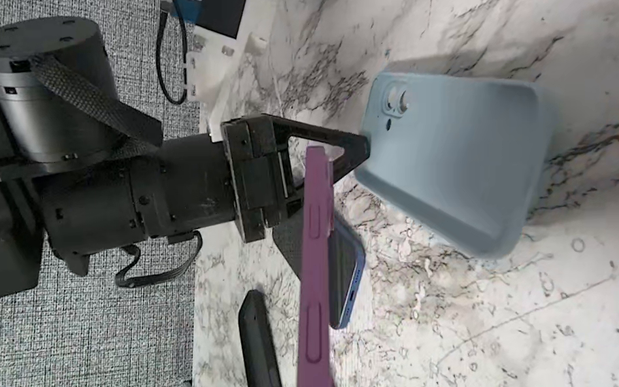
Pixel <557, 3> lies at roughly 193 mm from the camera.
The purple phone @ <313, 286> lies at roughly 117 mm from the camera.
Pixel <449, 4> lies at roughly 255 mm from the camera.
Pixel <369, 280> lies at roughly 315 mm from the camera.
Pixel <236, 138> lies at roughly 254 mm from the camera.
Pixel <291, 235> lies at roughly 415 mm from the camera.
